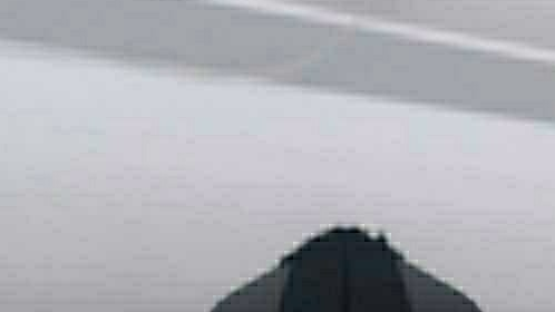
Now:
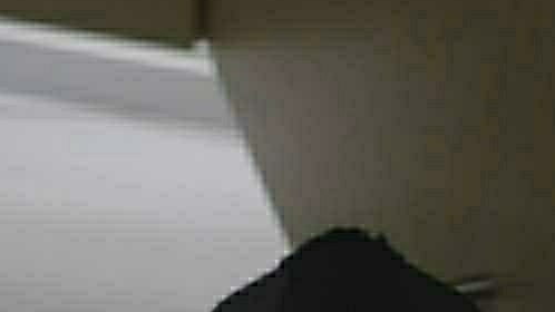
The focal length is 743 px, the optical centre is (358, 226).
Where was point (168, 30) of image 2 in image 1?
out of view
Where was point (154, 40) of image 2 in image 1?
out of view
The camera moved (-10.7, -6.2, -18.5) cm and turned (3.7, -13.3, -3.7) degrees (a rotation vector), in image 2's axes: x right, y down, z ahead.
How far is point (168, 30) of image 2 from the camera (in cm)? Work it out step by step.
In image 1: out of view, so can't triangulate
Depth by eye ≈ 49.5 cm
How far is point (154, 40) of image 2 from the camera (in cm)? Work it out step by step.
In image 1: out of view, so can't triangulate
Depth by eye ≈ 50.2 cm
